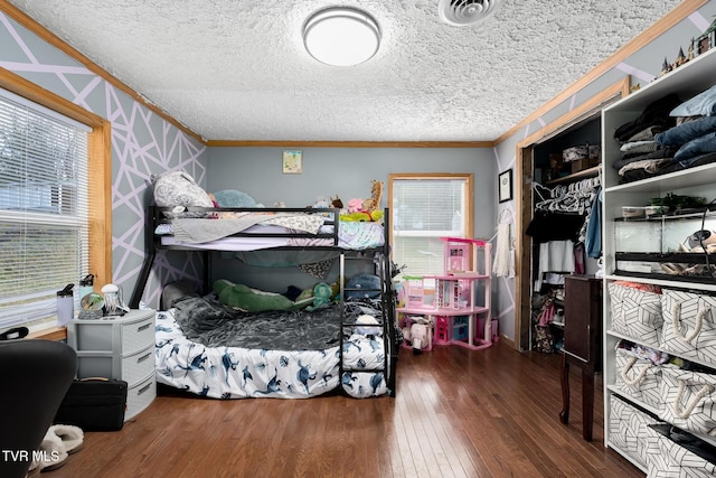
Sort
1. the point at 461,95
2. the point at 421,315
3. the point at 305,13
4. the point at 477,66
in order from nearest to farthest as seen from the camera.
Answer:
the point at 305,13
the point at 477,66
the point at 461,95
the point at 421,315

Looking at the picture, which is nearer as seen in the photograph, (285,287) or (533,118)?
(533,118)

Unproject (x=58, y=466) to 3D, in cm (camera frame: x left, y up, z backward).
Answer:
(149, -113, -168)

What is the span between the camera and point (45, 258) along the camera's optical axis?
7.08ft

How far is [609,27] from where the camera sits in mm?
1941

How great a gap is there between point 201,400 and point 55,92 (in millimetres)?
2240

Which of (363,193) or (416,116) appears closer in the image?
(416,116)

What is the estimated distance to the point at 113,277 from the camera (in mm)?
2572

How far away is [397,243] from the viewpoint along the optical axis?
14.2 ft

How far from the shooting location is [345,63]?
2125 mm

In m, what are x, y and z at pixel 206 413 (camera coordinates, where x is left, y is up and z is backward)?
(1.02, -1.17, -2.27)

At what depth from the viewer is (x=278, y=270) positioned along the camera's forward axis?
418 centimetres

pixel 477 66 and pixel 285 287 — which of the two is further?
pixel 285 287

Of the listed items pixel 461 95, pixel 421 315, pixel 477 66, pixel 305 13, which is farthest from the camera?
pixel 421 315

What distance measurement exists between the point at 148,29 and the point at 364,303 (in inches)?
109

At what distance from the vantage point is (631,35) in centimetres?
203

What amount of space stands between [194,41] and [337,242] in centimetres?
168

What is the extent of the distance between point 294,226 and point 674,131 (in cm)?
235

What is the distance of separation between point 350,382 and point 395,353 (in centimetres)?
39

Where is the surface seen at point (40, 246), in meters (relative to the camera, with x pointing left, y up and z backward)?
(1.99, -0.05, -2.13)

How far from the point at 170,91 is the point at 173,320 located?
1.90 metres

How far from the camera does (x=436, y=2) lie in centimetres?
171

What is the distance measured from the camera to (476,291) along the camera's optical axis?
13.7 ft
